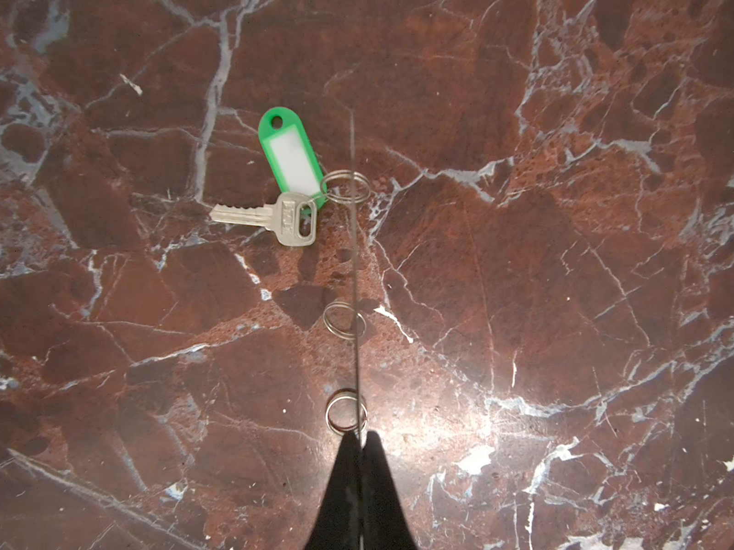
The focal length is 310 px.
camera depth of the thin blade seen at x=354, y=239: 16.0 centimetres
true distance the key seen at x=266, y=218 to the spot at pixel x=379, y=354: 9.0 centimetres
the key seen at x=266, y=218 depth from viewpoint: 15.6 centimetres
